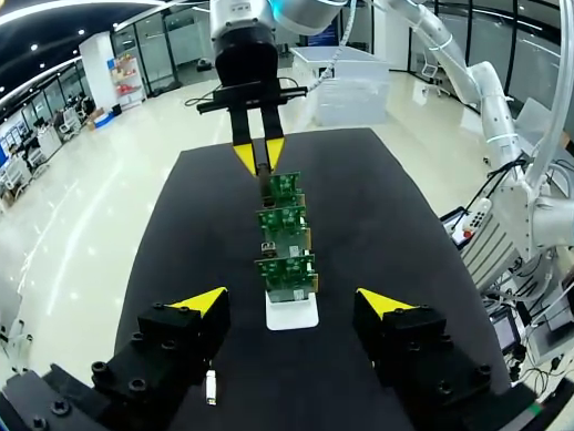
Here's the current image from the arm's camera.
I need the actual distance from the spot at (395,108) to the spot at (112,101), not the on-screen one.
approximately 634 centimeters
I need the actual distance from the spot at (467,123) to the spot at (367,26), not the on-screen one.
approximately 351 centimeters
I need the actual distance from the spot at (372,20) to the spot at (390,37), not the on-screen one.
approximately 62 centimeters
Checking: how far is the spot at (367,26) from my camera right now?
approximately 397 centimeters
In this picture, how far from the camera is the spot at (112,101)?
approximately 415 centimeters
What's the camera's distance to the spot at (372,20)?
approximately 379 centimeters
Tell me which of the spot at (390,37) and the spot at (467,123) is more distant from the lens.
the spot at (390,37)
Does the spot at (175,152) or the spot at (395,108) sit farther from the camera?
the spot at (395,108)
